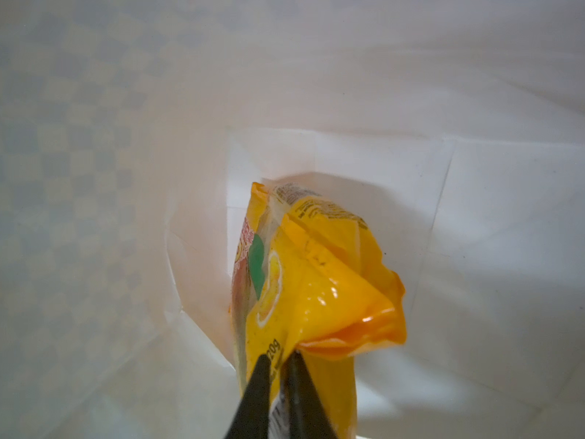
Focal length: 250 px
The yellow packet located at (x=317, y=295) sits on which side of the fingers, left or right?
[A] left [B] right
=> B
